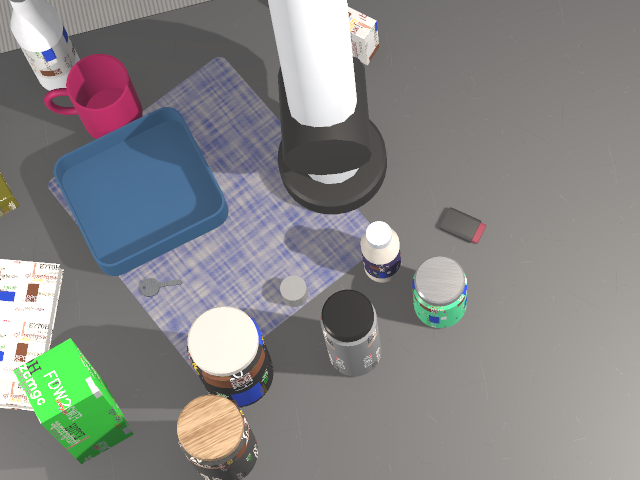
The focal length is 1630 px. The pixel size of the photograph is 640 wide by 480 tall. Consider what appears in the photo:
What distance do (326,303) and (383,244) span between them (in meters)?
0.113

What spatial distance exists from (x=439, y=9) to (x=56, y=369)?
710 mm

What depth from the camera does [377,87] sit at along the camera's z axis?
6.813 feet

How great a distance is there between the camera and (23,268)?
78.95 inches

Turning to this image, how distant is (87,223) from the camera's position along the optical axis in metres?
2.040

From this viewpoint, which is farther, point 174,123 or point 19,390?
point 174,123

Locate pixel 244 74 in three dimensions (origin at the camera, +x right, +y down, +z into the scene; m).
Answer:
(-0.097, -0.213, 2.098)

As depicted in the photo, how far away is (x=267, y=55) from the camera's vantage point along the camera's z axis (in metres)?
2.104

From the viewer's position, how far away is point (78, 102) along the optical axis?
2.058 metres

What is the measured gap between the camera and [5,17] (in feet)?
10.600

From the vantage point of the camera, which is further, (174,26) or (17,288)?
(174,26)

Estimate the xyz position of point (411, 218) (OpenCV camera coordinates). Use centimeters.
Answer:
(11.3, -2.7, 201.2)

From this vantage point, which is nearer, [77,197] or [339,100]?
[339,100]

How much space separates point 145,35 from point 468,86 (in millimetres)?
427

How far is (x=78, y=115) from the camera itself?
82.51 inches

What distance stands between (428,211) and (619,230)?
0.767ft

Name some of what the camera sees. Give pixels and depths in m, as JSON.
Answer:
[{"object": "jar", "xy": [439, 292], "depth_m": 1.875}, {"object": "box", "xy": [73, 401], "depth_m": 1.750}]

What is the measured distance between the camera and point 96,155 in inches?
81.53
